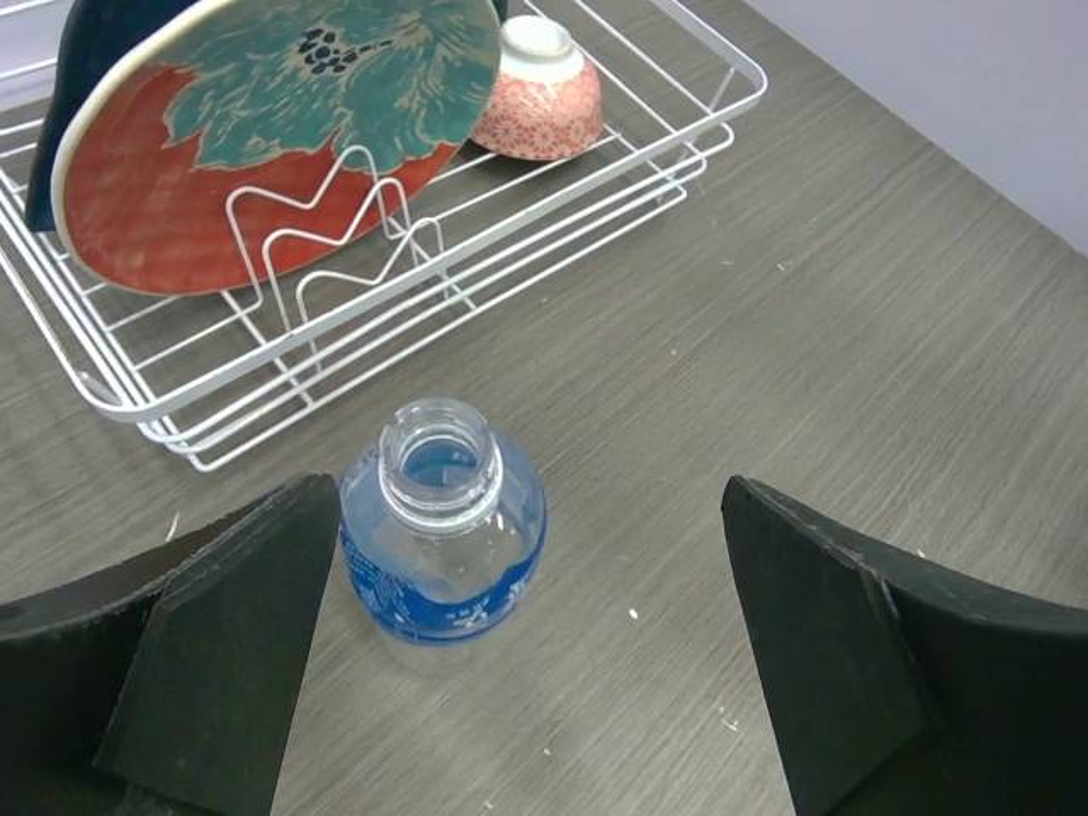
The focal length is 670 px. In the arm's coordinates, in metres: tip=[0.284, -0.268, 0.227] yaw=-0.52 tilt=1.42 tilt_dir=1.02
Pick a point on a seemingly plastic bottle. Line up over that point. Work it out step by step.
Seemingly plastic bottle: pixel (444, 517)
Spot straight below the gripper: (500, 580)
Offset right in the image ≈ -0.018 m
Offset up in the image ≈ 0.010 m
Image right, in the arm's axes = (cos(yaw), sin(yaw)) = (cos(-0.52), sin(-0.52)) = (0.868, -0.497)
Image up, in the arm's axes = (-sin(yaw), cos(yaw)) = (0.497, 0.868)
Move = offset right · image right + offset up · image up = -0.018 · (0.868, -0.497) + 0.010 · (0.497, 0.868) = (-0.011, 0.018) m
Target = tip + move = (0.284, -0.268) + (-0.011, 0.018) = (0.273, -0.250) m
Length of the move = √((-0.011)² + 0.018²) = 0.021 m
Lined up before the move (within 0.02 m)? 0.021 ≥ 0.02, so no
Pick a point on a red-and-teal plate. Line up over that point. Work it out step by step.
Red-and-teal plate: pixel (250, 92)
Spot straight below the gripper: (500, 580)
Offset right in the image ≈ -0.111 m
Offset up in the image ≈ 0.194 m
Image right, in the arm's axes = (cos(yaw), sin(yaw)) = (cos(-0.52), sin(-0.52)) = (0.868, -0.497)
Image up, in the arm's axes = (-sin(yaw), cos(yaw)) = (0.497, 0.868)
Move = offset right · image right + offset up · image up = -0.111 · (0.868, -0.497) + 0.194 · (0.497, 0.868) = (0.000, 0.224) m
Target = tip + move = (0.284, -0.268) + (0.000, 0.224) = (0.284, -0.044) m
Length of the move = √(0.000² + 0.224²) = 0.224 m
Lined up before the move (within 0.02 m)? 0.224 ≥ 0.02, so no
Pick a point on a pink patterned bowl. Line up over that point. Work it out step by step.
Pink patterned bowl: pixel (541, 114)
Spot straight below the gripper: (500, 580)
Offset right in the image ≈ 0.026 m
Offset up in the image ≈ 0.339 m
Image right, in the arm's axes = (cos(yaw), sin(yaw)) = (cos(-0.52), sin(-0.52)) = (0.868, -0.497)
Image up, in the arm's axes = (-sin(yaw), cos(yaw)) = (0.497, 0.868)
Move = offset right · image right + offset up · image up = 0.026 · (0.868, -0.497) + 0.339 · (0.497, 0.868) = (0.191, 0.281) m
Target = tip + move = (0.284, -0.268) + (0.191, 0.281) = (0.475, 0.013) m
Length of the move = √(0.191² + 0.281²) = 0.340 m
Lined up before the move (within 0.02 m)? 0.340 ≥ 0.02, so no
